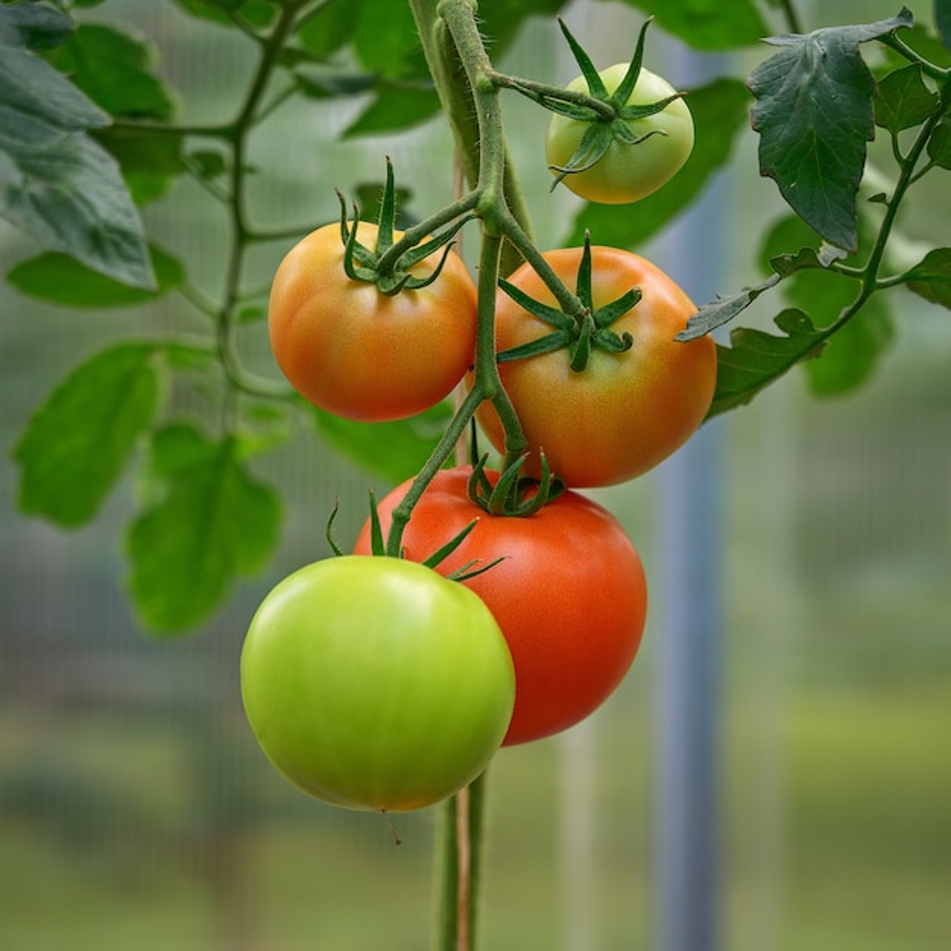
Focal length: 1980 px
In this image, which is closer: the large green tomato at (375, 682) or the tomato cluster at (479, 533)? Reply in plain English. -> Comparing how far the large green tomato at (375, 682) and the tomato cluster at (479, 533) are from the camera, the nearer is the large green tomato.
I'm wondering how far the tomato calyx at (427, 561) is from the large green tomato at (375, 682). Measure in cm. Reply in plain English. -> The distance from the large green tomato at (375, 682) to the tomato calyx at (427, 561) is 4.4 centimeters.
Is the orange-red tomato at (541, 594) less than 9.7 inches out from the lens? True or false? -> false
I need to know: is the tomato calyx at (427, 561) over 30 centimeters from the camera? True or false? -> true
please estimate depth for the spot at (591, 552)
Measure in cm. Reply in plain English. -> Looking through the camera, the spot at (591, 552) is about 52.7 centimeters away.
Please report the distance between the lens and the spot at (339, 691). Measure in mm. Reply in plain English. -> The z-distance from the camera to the spot at (339, 691) is 443 millimeters.
